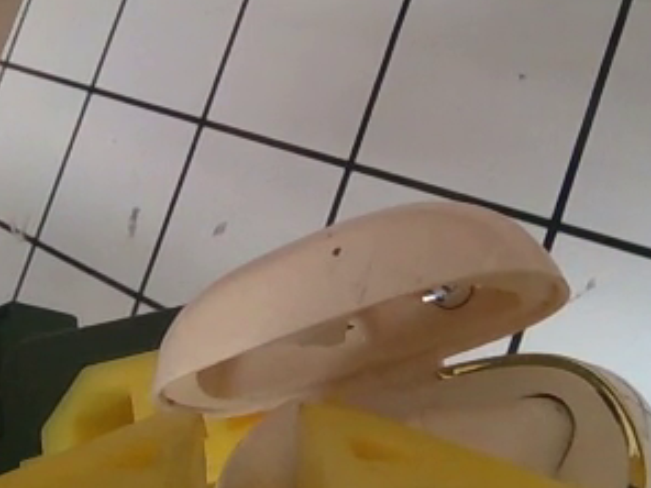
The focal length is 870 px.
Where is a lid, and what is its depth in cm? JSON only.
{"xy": [410, 286], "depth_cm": 9.1}
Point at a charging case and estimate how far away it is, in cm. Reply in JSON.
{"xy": [350, 315], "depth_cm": 9.6}
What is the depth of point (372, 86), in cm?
41.0
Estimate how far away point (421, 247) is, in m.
0.092
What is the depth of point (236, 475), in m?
0.112
